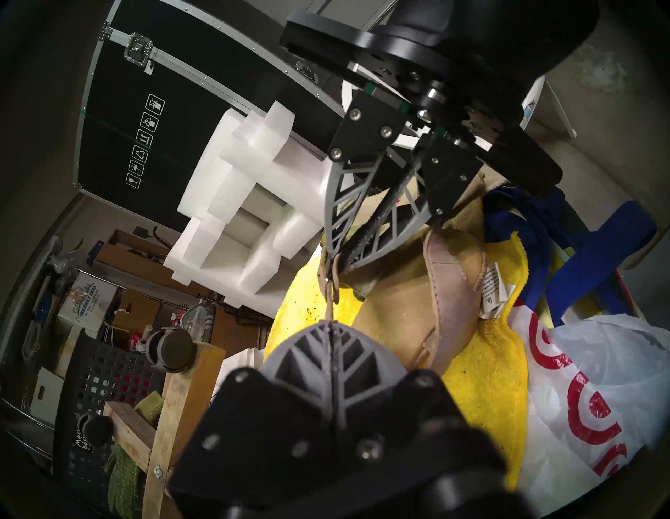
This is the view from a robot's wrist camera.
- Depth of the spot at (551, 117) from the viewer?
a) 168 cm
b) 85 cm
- b
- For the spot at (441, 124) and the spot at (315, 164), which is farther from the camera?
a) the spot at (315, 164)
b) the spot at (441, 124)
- a
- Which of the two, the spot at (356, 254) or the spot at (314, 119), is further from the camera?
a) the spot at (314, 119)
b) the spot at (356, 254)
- a
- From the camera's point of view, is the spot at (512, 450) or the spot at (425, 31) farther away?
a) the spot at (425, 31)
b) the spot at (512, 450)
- b
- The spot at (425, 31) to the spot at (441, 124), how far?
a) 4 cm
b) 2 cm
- a
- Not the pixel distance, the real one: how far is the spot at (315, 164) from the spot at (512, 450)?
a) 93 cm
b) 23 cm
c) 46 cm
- a
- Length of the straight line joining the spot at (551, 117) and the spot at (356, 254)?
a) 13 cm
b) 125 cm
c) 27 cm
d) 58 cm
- b
